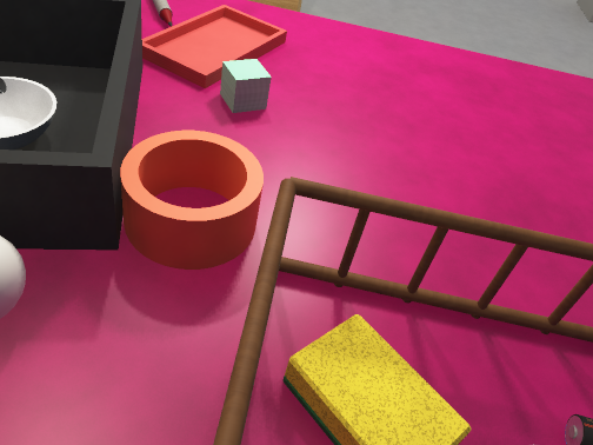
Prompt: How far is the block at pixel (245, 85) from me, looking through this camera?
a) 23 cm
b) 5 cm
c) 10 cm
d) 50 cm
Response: d)

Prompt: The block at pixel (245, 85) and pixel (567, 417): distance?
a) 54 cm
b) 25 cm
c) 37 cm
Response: c)

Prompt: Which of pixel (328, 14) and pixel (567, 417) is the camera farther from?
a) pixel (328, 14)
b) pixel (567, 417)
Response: a)

